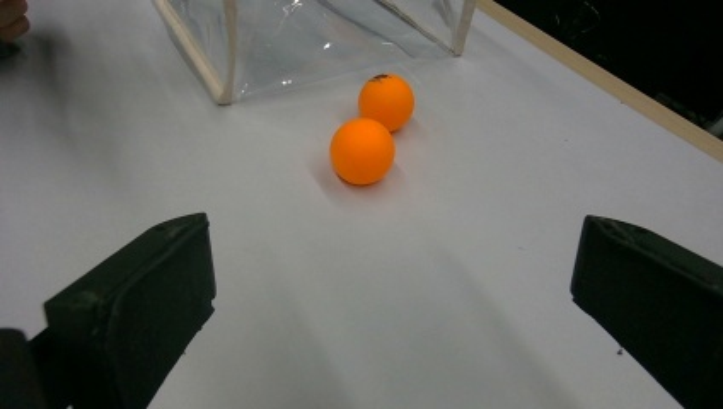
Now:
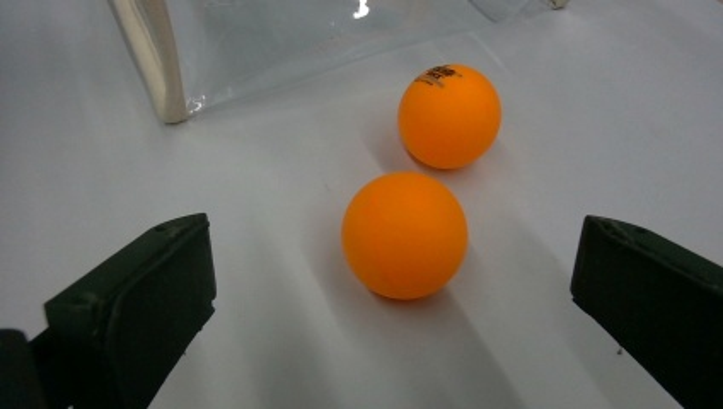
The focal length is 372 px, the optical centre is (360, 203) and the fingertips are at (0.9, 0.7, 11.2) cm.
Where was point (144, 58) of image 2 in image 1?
[201, 68]
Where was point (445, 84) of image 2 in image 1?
[383, 81]
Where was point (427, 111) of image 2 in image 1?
[374, 95]
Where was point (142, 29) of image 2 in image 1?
[198, 52]
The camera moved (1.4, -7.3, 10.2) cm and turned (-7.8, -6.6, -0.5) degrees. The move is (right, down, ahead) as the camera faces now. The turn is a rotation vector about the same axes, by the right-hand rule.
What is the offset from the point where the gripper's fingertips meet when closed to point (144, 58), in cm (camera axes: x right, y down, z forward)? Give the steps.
In image 1: (201, 68)
Lens distortion: small
Without the rotation = (201, 68) rotated by (7.8, 6.6, 0.5) degrees = (243, 13)
Parallax in x = 243 − 144 = 99 px
Pixels from centre = 243 − 360 = -117 px
Depth = (focal length × move right − pixels from centre × move ahead) ÷ parallax = (372 × 1.4 − (-117) × 10.2) ÷ 99 = (520.8 − (-1193.4)) ÷ 99 = 1714.2 ÷ 99 = 17.3 cm
Right of the camera ≈ -10.2 cm
Down from the camera ≈ -6.8 cm
From the fingertips = (right, down, depth) − fingertips = (-10.2, -6.8, 17.3) − (0.9, 0.7, 11.2) = (-11.1, -7.5, 6.1) cm
Would closing now pinch that exact spot? no
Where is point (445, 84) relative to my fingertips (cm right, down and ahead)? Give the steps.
In image 1: (383, 81)
Lens distortion: small
Without the rotation = (383, 81) rotated by (7.8, 6.6, 0.5) degrees = (431, 20)
Parallax in y = 20 − 84 = -64 px
Pixels from centre = 20 − 203 = -183 px
Depth = (focal length × move down − pixels from centre × move ahead) ÷ parallax = (372 × (-7.3) − (-183) × 10.2) ÷ (-64) = (-2715.6 − (-1866.6)) ÷ (-64) = -849 ÷ (-64) = 13.3 cm
Right of the camera = (x − centre x) × depth ÷ focal length = (445 − 360) × 13.3 ÷ 372 = 3.0 cm
Down from the camera = (y − centre y) × depth ÷ focal length = (84 − 203) × 13.3 ÷ 372 = -4.3 cm
From the fingertips = (right, down, depth) − fingertips = (3.0, -4.3, 13.3) − (0.9, 0.7, 11.2) = (2.1, -5.0, 2.1) cm
Would closing now pinch that exact spot? no
